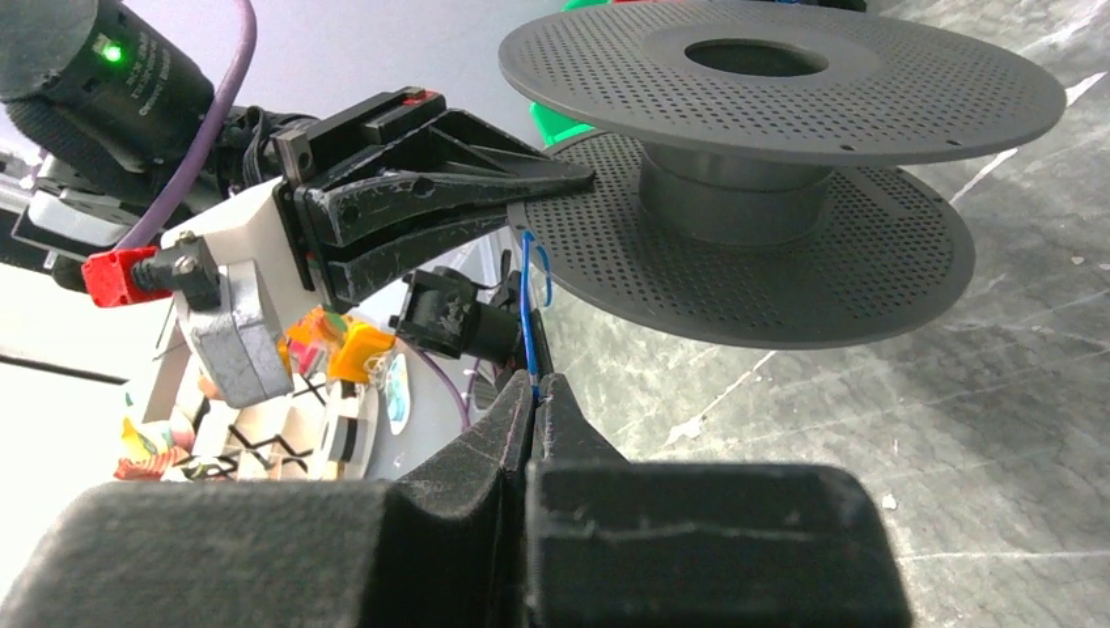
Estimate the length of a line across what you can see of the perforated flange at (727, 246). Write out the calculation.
True span ≈ 17.6 cm
Opposite edges: (511, 219), (970, 277)
Span in the image = √((970 − 511)² + (277 − 219)²) = 463 px
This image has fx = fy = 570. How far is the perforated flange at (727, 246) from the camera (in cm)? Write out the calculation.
Depth = focal length × true span ÷ span in the image = 570 × 17.6 ÷ 463 = 21.7 cm
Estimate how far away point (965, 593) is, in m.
0.257
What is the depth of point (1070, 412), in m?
0.248
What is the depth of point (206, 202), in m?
0.268
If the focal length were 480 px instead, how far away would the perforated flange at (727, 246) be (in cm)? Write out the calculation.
Depth = focal length × true span ÷ span in the image = 480 × 17.6 ÷ 463 = 18.2 cm
